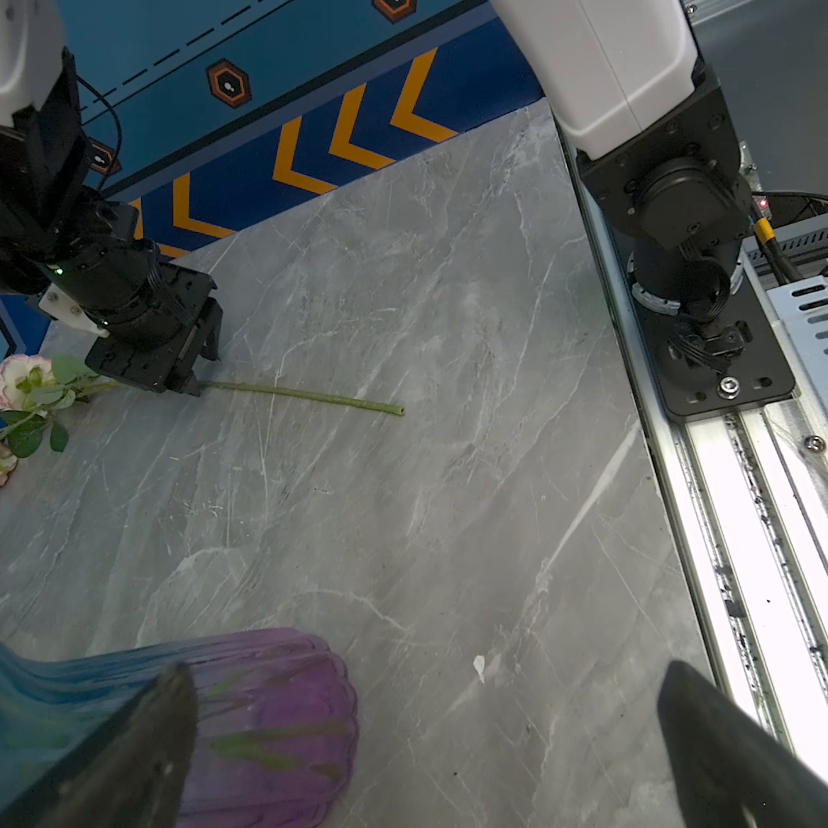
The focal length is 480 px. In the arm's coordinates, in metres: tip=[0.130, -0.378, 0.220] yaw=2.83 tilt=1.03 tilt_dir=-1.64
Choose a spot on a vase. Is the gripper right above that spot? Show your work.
Vase: pixel (13, 711)
Going straight down, the gripper lands at: (568, 701)
Error right in the image ≈ -0.133 m
Error up in the image ≈ -0.001 m
Image right, in the arm's axes = (cos(yaw), sin(yaw)) = (cos(2.83), sin(2.83)) = (-0.952, 0.307)
Image up, in the arm's axes = (-sin(yaw), cos(yaw)) = (-0.307, -0.952)
Move = error right * image right + error up * image up = -0.133 * (-0.952, 0.307) + (-0.001) * (-0.307, -0.952) = (0.127, -0.040) m
Target = tip + move = (0.130, -0.378) + (0.127, -0.040) = (0.257, -0.418) m
Distance to move = sqrt(0.127^2 + (-0.040)^2) = 0.133 m
Lined up (within 0.02 m)? 0.133 >= 0.02, so no
